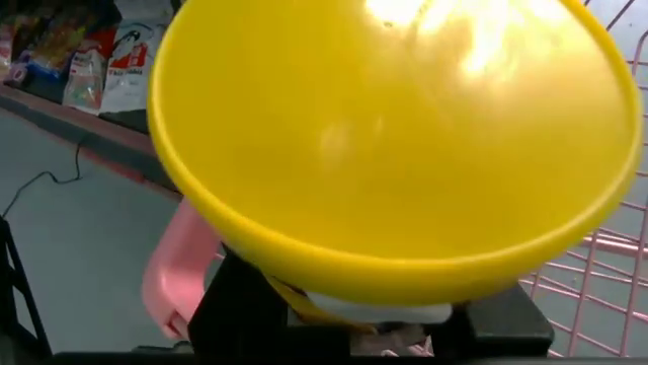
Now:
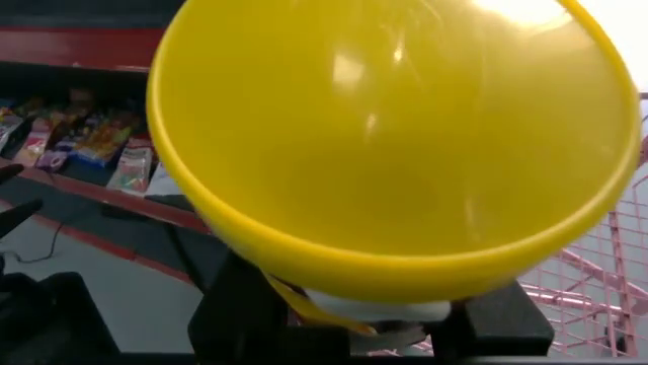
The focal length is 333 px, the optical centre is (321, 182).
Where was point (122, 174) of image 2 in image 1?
[74, 87]
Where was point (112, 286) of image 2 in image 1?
[129, 209]
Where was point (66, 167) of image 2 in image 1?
[29, 82]
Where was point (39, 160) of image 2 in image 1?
[7, 75]
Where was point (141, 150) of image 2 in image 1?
[89, 53]
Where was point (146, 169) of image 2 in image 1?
[98, 80]
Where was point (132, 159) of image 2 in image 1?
[81, 67]
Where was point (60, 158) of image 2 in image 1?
[22, 71]
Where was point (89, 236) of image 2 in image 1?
[103, 158]
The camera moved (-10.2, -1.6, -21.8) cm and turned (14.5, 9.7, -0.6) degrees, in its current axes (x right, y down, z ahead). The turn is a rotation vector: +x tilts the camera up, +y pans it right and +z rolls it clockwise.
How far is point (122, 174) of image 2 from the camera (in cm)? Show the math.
Same point in image 1: (74, 87)
Lens distortion: small
Without the rotation = (74, 87) rotated by (-14.5, -9.7, 0.6) degrees = (-12, 163)
Shift in x = -12 - 122 = -134 px
Pixels from centre = -12 - 321 = -333 px
Depth = (focal length × move right - pixels from centre × move ahead) / shift = (333 × (-10.2) - (-333) × (-21.8)) / (-134) = (-3396.6 - 7259.4) / (-134) = -10656 / (-134) = 79.5 cm
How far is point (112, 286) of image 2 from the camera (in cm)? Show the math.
Same point in image 1: (129, 209)
Lens distortion: small
Without the rotation = (129, 209) rotated by (-14.5, -9.7, 0.6) degrees = (29, 305)
Shift in x = 29 - 112 = -83 px
Pixels from centre = 29 - 321 = -292 px
Depth = (focal length × move right - pixels from centre × move ahead) / shift = (333 × (-10.2) - (-292) × (-21.8)) / (-83) = (-3396.6 - 6365.6) / (-83) = -9762.2 / (-83) = 117.6 cm
